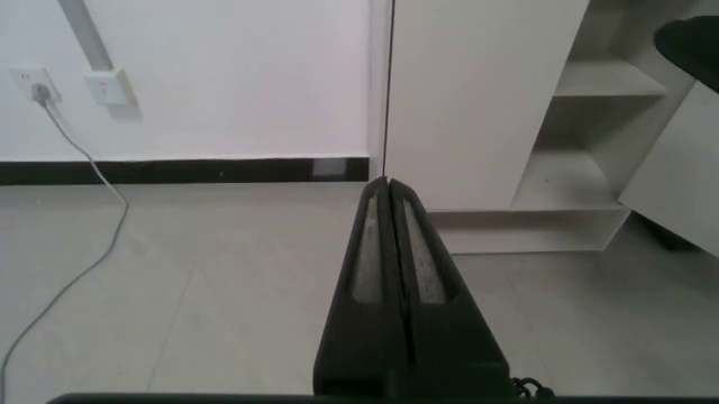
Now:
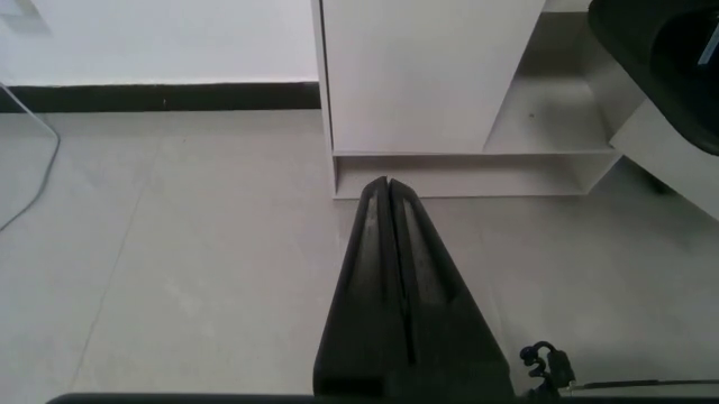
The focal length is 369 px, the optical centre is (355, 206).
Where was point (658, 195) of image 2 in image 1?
[669, 253]
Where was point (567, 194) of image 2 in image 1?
[586, 250]
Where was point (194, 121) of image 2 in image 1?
[248, 190]
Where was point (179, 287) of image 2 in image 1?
[239, 334]
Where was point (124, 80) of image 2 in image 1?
[192, 155]
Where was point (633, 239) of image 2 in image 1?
[653, 289]
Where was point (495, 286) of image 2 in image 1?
[534, 332]
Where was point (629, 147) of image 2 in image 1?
[637, 202]
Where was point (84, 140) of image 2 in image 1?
[150, 206]
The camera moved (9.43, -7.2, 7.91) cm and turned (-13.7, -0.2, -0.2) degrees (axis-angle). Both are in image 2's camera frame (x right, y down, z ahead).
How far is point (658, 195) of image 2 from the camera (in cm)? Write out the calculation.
In image 1: (669, 253)
Lens distortion: too large to triangulate
Estimated depth ≈ 76.5 cm
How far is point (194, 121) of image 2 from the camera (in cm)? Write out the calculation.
In image 1: (248, 190)
Lens distortion: small
Without the rotation = (248, 190) rotated by (13.7, 0.2, 0.2) degrees = (245, 99)
Shift in x = 245 - 194 = 51 px
Pixels from centre = 245 - 355 = -110 px
Depth = (focal length * move right - pixels from centre * move ahead) / shift = (369 * 9.43 - (-110) * 7.91) / 51 = (3479.67 - (-870.1)) / 51 = 4349.77 / 51 = 85.3 cm
